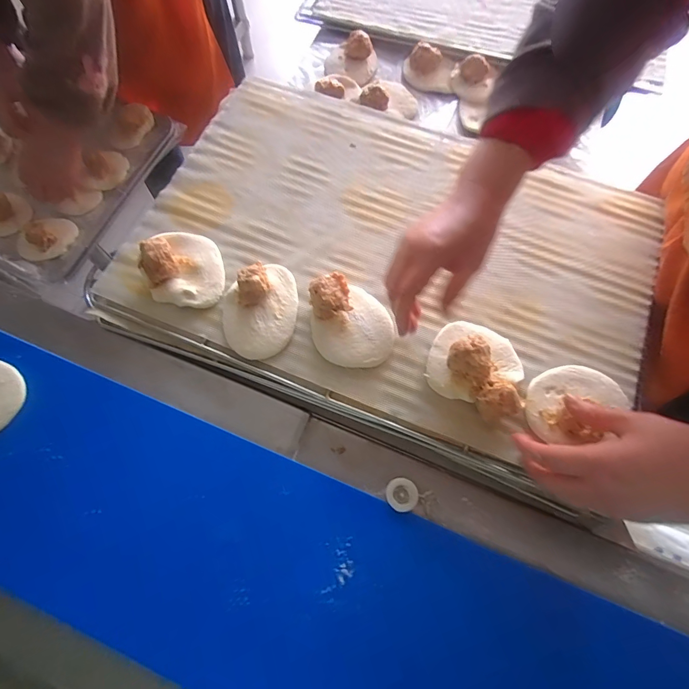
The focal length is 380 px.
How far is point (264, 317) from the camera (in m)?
0.40
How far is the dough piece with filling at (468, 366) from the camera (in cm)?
39.0
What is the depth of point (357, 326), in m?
0.39
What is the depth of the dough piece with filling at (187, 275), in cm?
43.2
